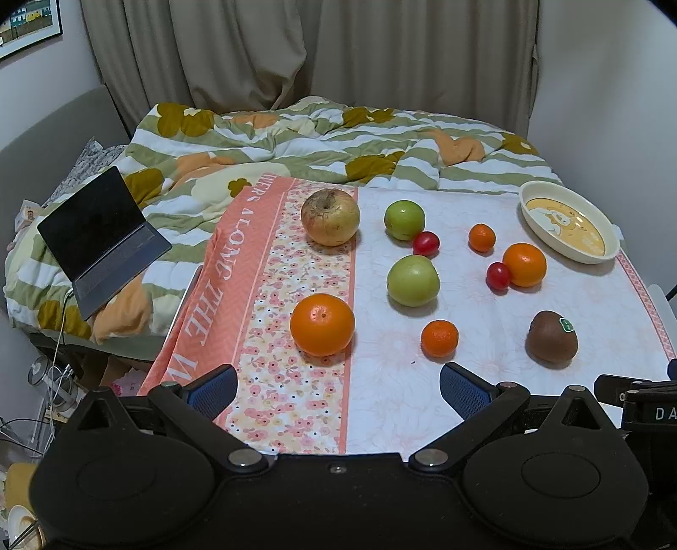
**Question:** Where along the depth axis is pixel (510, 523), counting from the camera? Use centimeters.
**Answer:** 3.7 centimeters

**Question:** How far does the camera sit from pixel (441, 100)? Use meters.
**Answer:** 1.300 meters

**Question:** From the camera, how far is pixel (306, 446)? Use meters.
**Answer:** 0.240 meters

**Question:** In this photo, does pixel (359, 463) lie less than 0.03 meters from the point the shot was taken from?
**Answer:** No

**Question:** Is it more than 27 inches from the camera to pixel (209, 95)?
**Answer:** Yes

